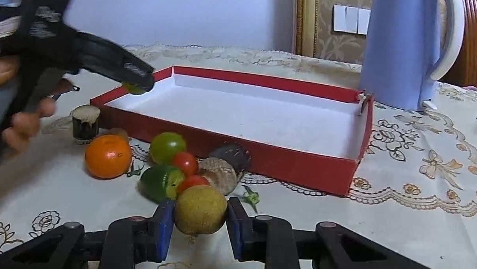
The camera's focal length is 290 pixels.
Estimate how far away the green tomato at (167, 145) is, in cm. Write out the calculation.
True size ≈ 3.6 cm
Opposite edges: (151, 159), (180, 135)
Apparent size = √((180 − 151)² + (159 − 135)²) = 38 px
Depth = focal length × true size ÷ apparent size = 290 × 3.6 ÷ 38 = 27.5 cm
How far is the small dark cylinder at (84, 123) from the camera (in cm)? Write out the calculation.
True size ≈ 4.6 cm
Opposite edges: (83, 142), (86, 104)
Apparent size = √((86 − 83)² + (142 − 104)²) = 38 px
Depth = focal length × true size ÷ apparent size = 290 × 4.6 ÷ 38 = 35.1 cm
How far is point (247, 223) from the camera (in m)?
0.103
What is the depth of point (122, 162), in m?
0.260
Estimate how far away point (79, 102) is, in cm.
45.6
